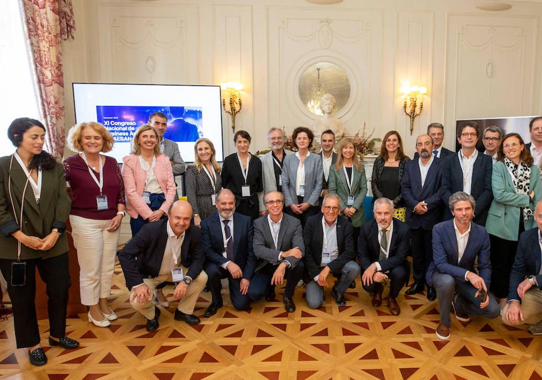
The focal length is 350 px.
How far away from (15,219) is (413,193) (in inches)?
130

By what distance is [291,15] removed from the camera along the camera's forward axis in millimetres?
5878

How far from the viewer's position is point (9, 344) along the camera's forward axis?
2.81 metres

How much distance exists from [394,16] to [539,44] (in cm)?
272

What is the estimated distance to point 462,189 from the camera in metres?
3.23

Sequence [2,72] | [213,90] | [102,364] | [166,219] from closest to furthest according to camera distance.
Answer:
1. [102,364]
2. [166,219]
3. [2,72]
4. [213,90]

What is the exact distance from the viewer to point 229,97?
5.88m

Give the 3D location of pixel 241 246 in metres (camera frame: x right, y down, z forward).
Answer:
(-0.28, 0.52, 3.31)

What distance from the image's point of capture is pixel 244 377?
7.70ft

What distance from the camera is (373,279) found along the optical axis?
10.3 ft

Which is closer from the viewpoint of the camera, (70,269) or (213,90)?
(70,269)

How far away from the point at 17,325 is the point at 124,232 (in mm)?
3475

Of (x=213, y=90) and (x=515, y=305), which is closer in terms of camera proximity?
(x=515, y=305)

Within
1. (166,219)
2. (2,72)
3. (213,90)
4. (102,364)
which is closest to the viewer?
(102,364)

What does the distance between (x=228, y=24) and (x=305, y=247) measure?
13.9ft

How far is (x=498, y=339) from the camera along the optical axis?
2.71 metres

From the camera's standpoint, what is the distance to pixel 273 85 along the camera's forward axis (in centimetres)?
605

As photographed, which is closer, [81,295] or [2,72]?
[81,295]

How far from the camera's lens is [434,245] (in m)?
2.89

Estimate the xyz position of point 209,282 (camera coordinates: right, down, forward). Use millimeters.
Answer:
(-558, 846, 3249)

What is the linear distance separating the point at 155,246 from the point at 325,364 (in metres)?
1.60

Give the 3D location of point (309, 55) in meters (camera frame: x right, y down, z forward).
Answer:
(0.67, -2.33, 6.02)

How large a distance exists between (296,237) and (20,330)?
7.20 feet
